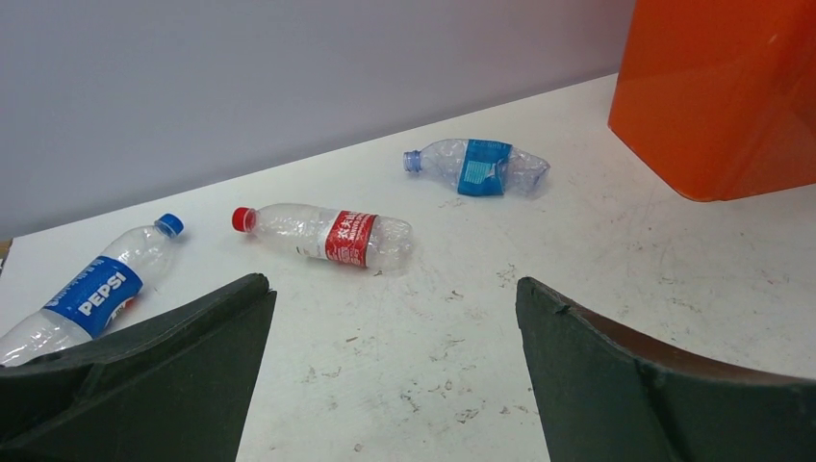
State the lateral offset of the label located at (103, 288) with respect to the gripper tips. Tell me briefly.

Probably 32.4 centimeters to the left.

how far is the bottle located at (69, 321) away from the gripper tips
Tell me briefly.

The bottle located at (69, 321) is 43.9 centimeters away.

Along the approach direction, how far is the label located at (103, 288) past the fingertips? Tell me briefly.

Estimated 15.3 centimeters.

